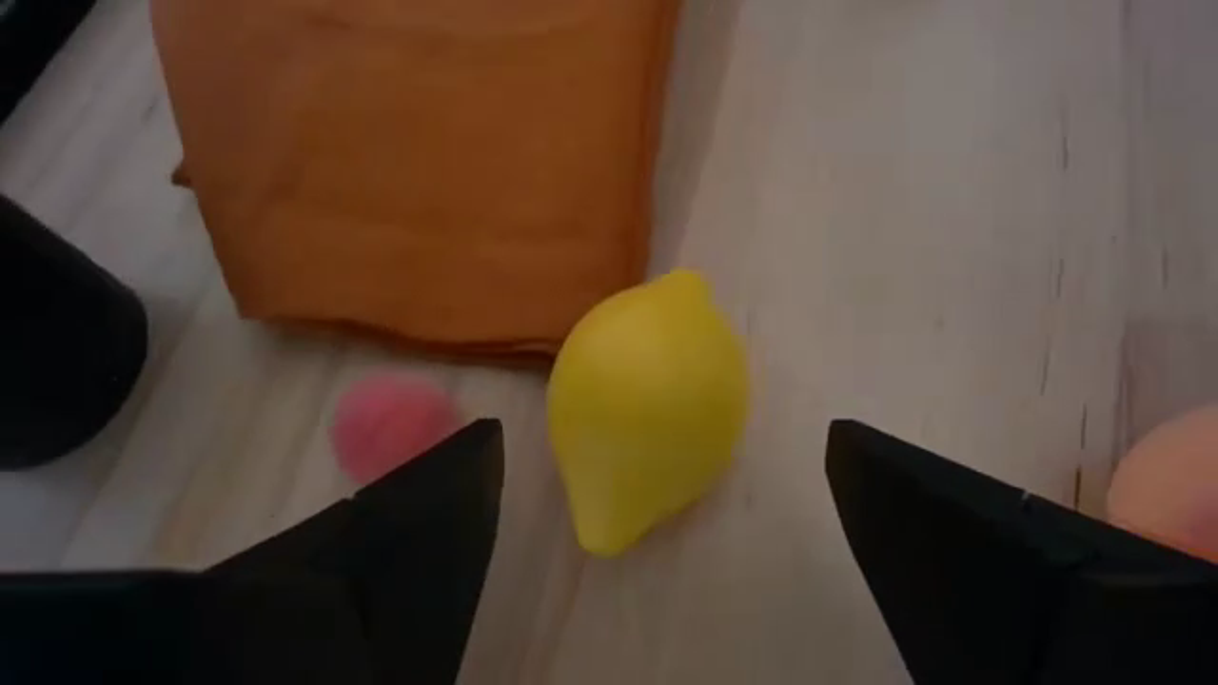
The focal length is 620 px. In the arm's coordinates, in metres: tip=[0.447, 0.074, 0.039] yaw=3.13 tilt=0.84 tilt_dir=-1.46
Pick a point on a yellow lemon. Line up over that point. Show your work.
Yellow lemon: pixel (648, 408)
Spot straight below the gripper: (674, 474)
Error right in the picture ≈ -0.003 m
Error up in the picture ≈ 0.011 m
Picture right, in the arm's axes = (cos(yaw), sin(yaw)) = (cos(3.13), sin(3.13)) = (-1.000, 0.012)
Picture up, in the arm's axes = (-sin(yaw), cos(yaw)) = (-0.012, -1.000)
Move = error right × picture right + error up × picture up = -0.003 × (-1.000, 0.012) + 0.011 × (-0.012, -1.000) = (0.003, -0.011) m
Goal = tip + move = (0.447, 0.074) + (0.003, -0.011) = (0.450, 0.063) m
Distance to move = √(0.003² + (-0.011)²) = 0.011 m
Lined up to begin with (within 0.02 m)? 0.011 < 0.02, so yes
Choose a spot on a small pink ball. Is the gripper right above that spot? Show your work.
Small pink ball: pixel (391, 423)
Spot straight below the gripper: (674, 474)
Error right in the picture ≈ -0.065 m
Error up in the picture ≈ 0.018 m
Picture right, in the arm's axes = (cos(yaw), sin(yaw)) = (cos(3.13), sin(3.13)) = (-1.000, 0.012)
Picture up, in the arm's axes = (-sin(yaw), cos(yaw)) = (-0.012, -1.000)
Move = error right × picture right + error up × picture up = -0.065 × (-1.000, 0.012) + 0.018 × (-0.012, -1.000) = (0.065, -0.019) m
Goal = tip + move = (0.447, 0.074) + (0.065, -0.019) = (0.512, 0.055) m
Distance to move = √(0.065² + (-0.019)²) = 0.068 m
Lined up (within 0.02 m)? 0.068 ≥ 0.02, so no
